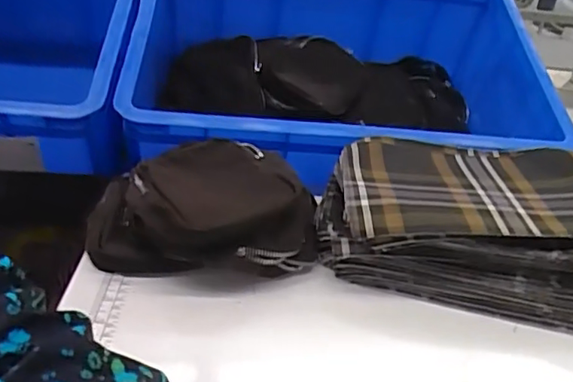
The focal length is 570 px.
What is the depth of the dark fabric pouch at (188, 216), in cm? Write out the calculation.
Edges: (87, 222), (314, 225)
True span ≈ 20.8 cm
Span in pixels = √((314 - 87)² + (225 - 222)²) = 227 px
Distance = focal length × true span / span in pixels = 570 × 20.8 / 227 = 52.2 cm
